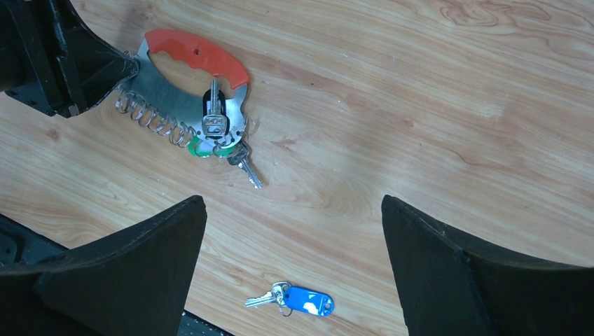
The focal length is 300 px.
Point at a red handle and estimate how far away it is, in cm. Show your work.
Position in the image: (188, 48)
Edges: (192, 67), (205, 39)
Span in pixels = sqrt((205 - 192)**2 + (67 - 39)**2) = 31 px
Physical span ~ 2.9 cm
Depth = focal length * physical span / span in pixels = 300 * 2.9 / 31 = 28.1 cm
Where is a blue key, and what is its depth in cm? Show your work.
Position in the image: (308, 301)
Edges: (284, 295), (333, 308)
Span in pixels = sqrt((333 - 284)**2 + (308 - 295)**2) = 51 px
Physical span ~ 4.9 cm
Depth = focal length * physical span / span in pixels = 300 * 4.9 / 51 = 28.8 cm
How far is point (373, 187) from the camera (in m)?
0.272
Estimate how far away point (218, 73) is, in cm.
28.7
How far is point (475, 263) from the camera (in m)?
0.071
